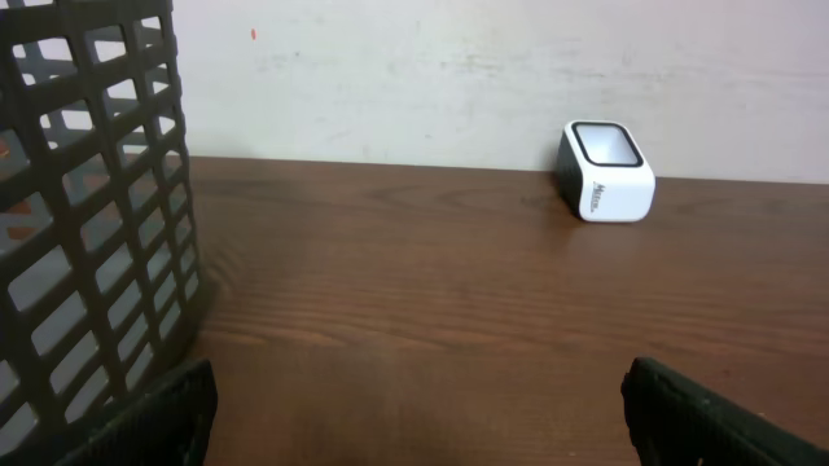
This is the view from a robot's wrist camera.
Query: Left or right of the claw is the dark grey plastic basket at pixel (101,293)?
Result: Left, as far as I can tell.
Query: What forward distance along the tool axis separates the fingertips from the dark grey plastic basket?
Result: 9.1 cm.
